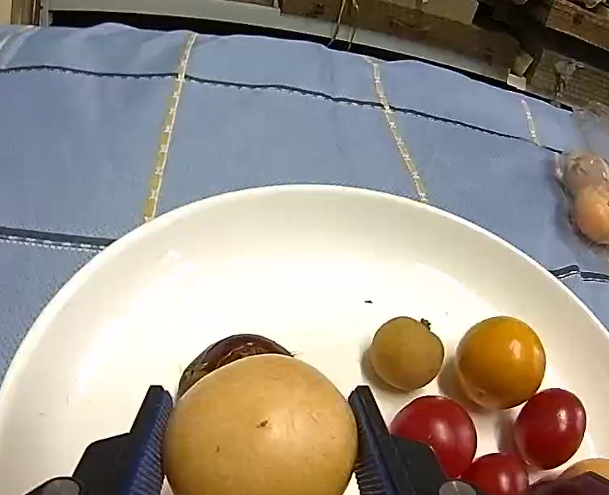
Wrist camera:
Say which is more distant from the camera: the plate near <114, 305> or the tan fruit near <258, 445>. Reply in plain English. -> The plate lies farther out.
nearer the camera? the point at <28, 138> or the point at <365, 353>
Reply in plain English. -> Going with the point at <365, 353>.
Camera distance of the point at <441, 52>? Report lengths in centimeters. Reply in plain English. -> Depth: 114.4 cm.
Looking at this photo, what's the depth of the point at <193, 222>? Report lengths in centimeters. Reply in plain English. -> The depth is 19.2 cm.
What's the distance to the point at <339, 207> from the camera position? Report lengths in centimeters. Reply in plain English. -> It's about 22.3 cm away.
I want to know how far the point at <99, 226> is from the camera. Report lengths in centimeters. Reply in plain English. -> The point at <99, 226> sits about 22.1 cm away.
